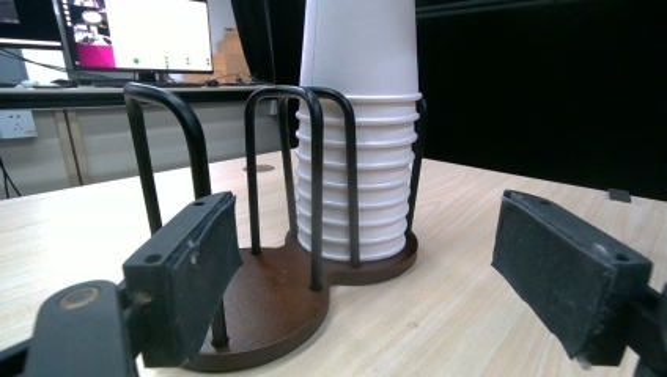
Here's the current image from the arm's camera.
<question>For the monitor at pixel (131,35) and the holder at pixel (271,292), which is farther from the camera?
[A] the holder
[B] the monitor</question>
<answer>B</answer>
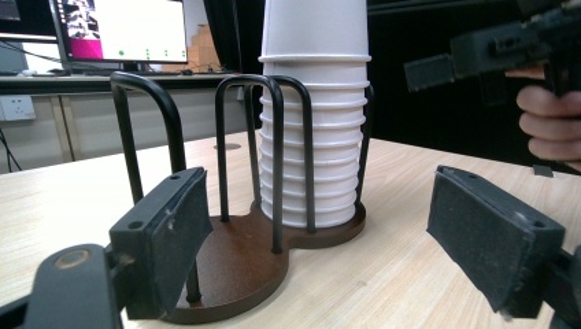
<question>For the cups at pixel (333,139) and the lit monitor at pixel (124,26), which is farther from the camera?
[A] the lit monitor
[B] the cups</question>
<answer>A</answer>
